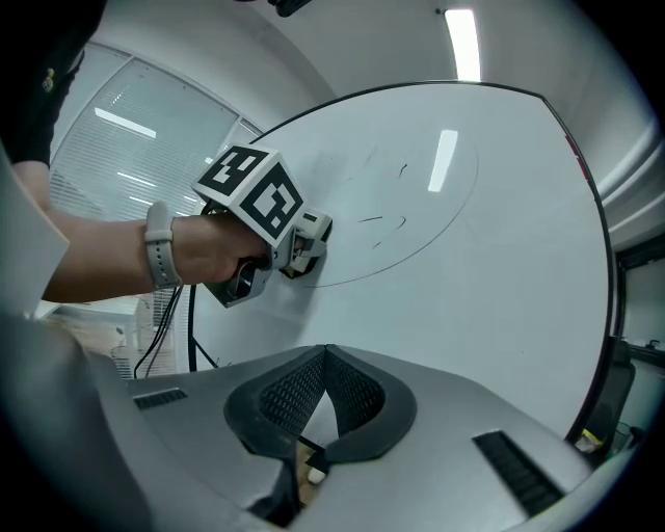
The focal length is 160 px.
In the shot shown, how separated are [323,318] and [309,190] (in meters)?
0.27

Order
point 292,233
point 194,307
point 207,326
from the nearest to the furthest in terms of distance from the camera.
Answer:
1. point 292,233
2. point 207,326
3. point 194,307

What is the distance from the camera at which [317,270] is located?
0.29m

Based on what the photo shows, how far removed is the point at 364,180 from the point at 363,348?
297mm

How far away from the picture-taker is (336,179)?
302mm

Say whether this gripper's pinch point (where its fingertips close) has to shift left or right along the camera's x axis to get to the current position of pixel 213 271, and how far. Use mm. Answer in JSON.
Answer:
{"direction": "left", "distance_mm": 111}

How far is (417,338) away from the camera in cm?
19.7

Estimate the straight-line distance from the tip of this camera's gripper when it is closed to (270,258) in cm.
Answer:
10.0

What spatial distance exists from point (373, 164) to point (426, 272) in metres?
0.22

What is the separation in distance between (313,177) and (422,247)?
10.88 inches

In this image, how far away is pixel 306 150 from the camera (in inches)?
14.31

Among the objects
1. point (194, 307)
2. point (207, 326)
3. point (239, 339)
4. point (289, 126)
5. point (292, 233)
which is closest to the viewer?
point (292, 233)

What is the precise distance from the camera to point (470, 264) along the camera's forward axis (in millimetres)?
178

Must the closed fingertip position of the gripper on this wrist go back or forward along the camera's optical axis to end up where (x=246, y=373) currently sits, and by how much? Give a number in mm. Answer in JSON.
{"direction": "back", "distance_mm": 42}

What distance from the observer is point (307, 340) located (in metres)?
0.28

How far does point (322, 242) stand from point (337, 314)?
123 millimetres

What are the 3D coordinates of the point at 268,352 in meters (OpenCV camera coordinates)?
(-0.146, 0.206, 0.320)

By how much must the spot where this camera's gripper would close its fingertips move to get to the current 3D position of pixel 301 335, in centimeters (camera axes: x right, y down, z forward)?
(-5.1, 8.5, 17.9)

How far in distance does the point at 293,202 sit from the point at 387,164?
0.22 metres

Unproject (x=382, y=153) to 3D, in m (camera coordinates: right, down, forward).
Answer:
(0.100, -0.217, 0.262)

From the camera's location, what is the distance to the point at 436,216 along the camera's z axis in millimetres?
207

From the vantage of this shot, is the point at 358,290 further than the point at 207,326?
No

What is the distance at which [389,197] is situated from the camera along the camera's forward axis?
0.25 metres

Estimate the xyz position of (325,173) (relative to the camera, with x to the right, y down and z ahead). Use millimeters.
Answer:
(-13, -201, 318)

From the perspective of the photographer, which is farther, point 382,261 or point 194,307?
point 194,307

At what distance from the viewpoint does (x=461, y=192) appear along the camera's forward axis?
0.19m

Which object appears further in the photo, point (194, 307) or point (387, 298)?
point (194, 307)
